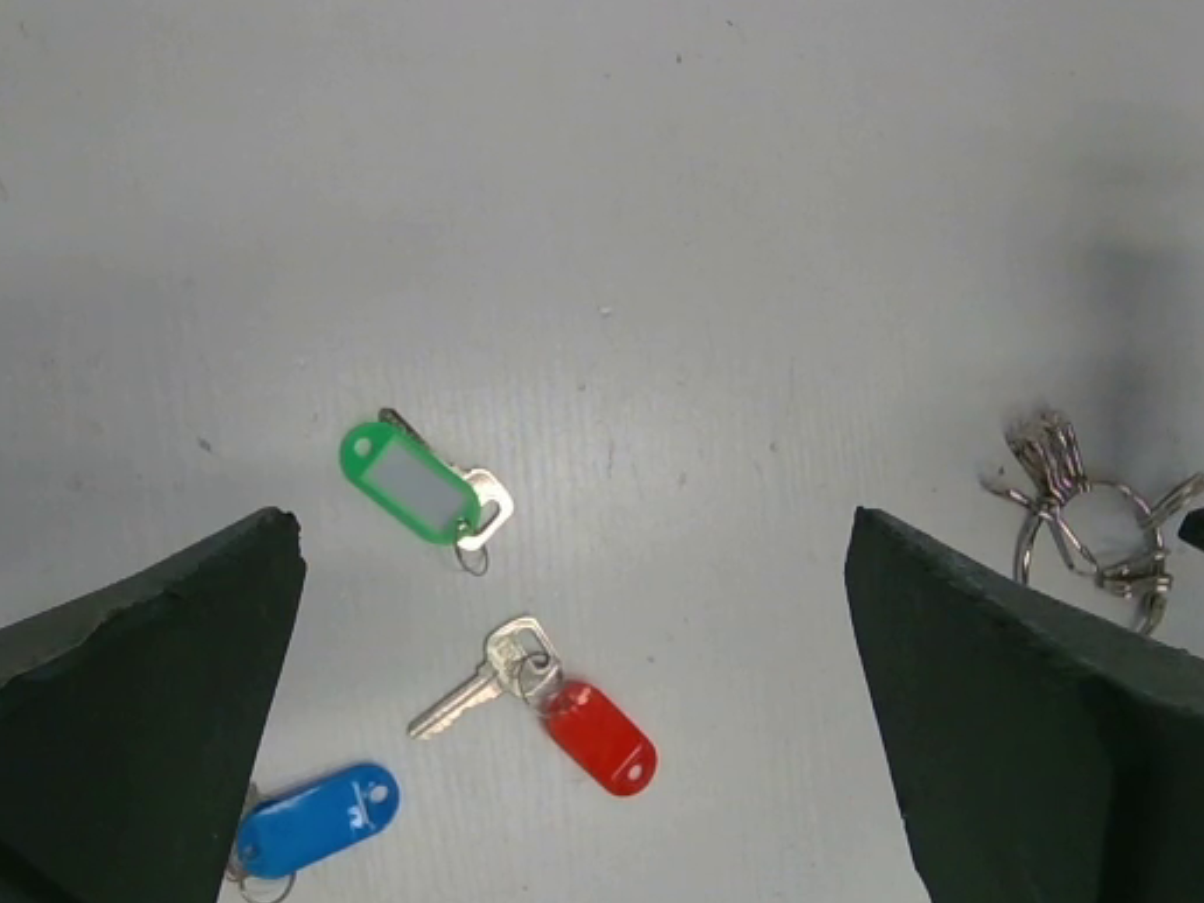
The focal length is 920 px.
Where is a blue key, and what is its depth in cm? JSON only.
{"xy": [297, 829], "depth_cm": 26.8}
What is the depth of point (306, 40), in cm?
28.2
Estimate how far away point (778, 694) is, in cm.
33.5
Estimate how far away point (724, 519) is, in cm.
32.9
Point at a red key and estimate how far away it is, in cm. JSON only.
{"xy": [591, 729], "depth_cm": 30.1}
